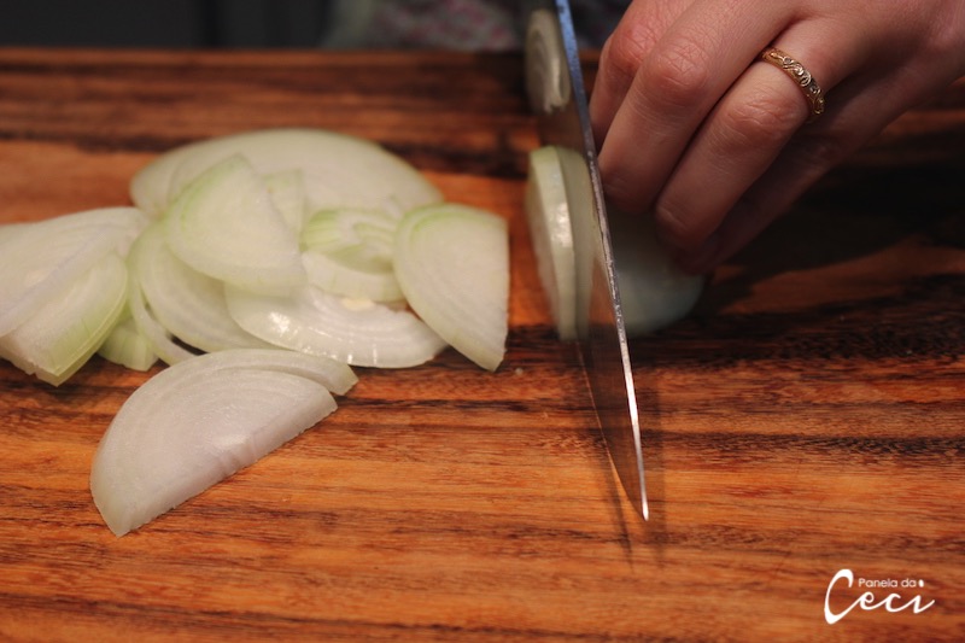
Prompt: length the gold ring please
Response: 19 millimeters.

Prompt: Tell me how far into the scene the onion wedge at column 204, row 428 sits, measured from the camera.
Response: 319 millimeters.

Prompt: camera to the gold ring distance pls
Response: 317 millimeters.

